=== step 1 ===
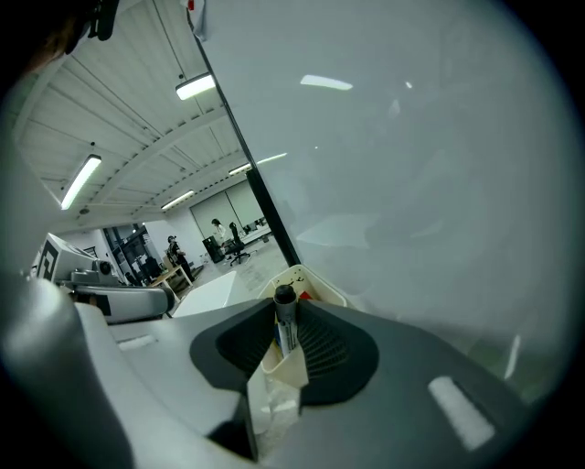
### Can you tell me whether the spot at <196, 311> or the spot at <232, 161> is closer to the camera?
The spot at <196, 311> is in front.

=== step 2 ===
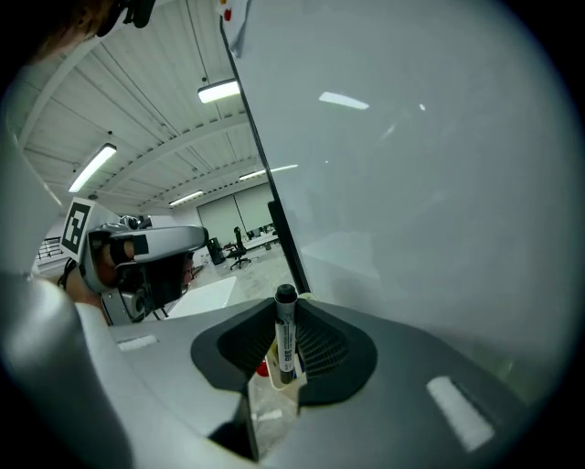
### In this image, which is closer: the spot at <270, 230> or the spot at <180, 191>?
Should be the spot at <180, 191>.

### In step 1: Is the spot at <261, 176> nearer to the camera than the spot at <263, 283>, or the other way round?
Closer: the spot at <261, 176>

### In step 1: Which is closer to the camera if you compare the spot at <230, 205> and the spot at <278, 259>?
It looks like the spot at <278, 259> is nearer.

